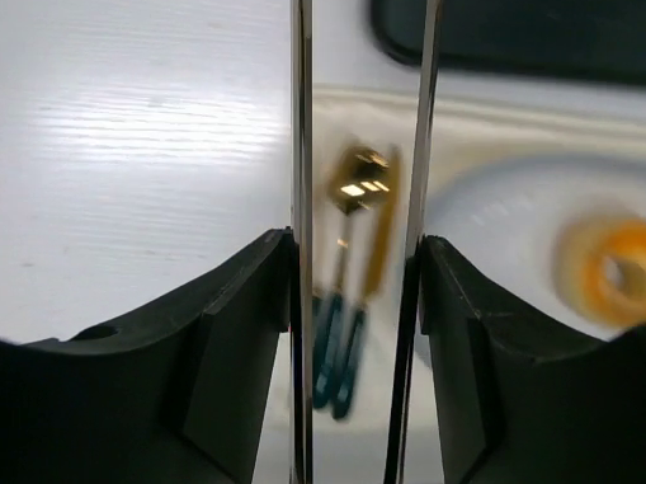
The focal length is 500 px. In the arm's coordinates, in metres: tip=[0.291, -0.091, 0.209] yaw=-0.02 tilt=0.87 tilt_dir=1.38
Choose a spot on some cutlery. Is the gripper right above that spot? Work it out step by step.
Cutlery: at (345, 369)
Going straight down, the gripper lands at: (312, 204)
Error right in the picture ≈ 0.022 m
Error up in the picture ≈ -0.116 m
Picture right, in the arm's axes = (cos(yaw), sin(yaw)) = (cos(-0.02), sin(-0.02)) = (1.000, -0.020)
Picture up, in the arm's axes = (-sin(yaw), cos(yaw)) = (0.020, 1.000)
Move = error right · picture right + error up · picture up = 0.022 · (1.000, -0.020) + (-0.116) · (0.020, 1.000) = (0.020, -0.116) m
Target = tip + move = (0.291, -0.091) + (0.020, -0.116) = (0.311, -0.207) m
Length of the move = √(0.020² + (-0.116)²) = 0.118 m
Lined up (within 0.02 m)? 0.118 ≥ 0.02, so no
